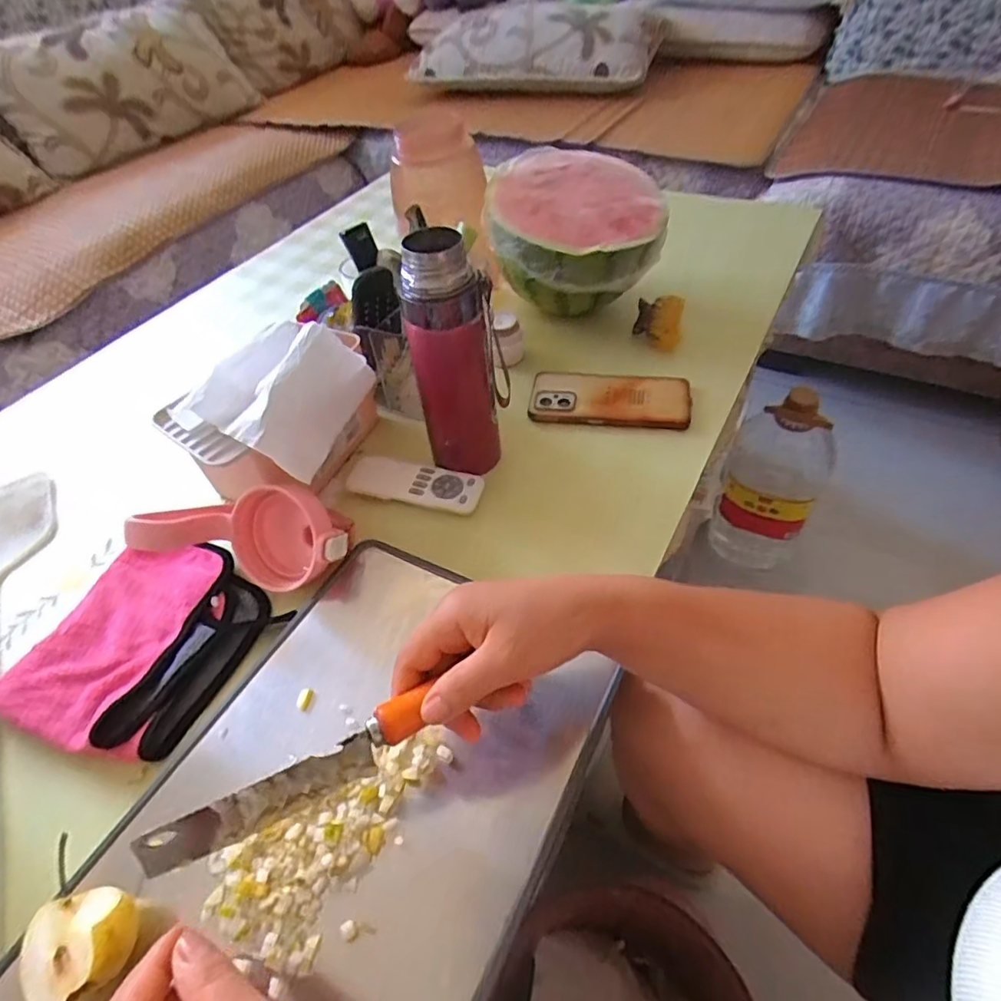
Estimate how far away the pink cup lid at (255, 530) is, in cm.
46.8
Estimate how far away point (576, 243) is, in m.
0.603
